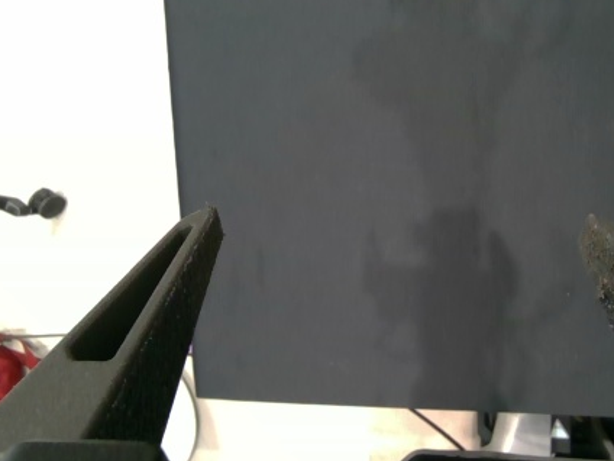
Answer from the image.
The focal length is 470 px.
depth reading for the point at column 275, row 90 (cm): 43.9
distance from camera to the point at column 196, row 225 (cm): 11.6
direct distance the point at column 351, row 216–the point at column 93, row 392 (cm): 36.1
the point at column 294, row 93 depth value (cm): 43.4
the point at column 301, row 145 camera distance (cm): 43.5
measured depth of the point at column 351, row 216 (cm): 42.6
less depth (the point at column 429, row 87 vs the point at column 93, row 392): point at column 93, row 392
